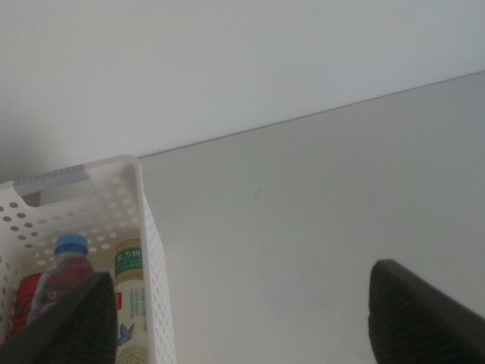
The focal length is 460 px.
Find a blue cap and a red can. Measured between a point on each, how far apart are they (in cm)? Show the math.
Blue cap: pixel (73, 242), depth ≈ 47.2 cm
Red can: pixel (23, 294), depth ≈ 49.8 cm
Offset across the image ≈ 8.6 cm
Depth offset = 49.8 - 47.2 = 2.6 cm
Total distance = √(offset across the image² + depth offset²) = √(8.6² + 2.6²) = 9.0 cm
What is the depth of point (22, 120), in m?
0.582
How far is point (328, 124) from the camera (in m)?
0.661
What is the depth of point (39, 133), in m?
0.603
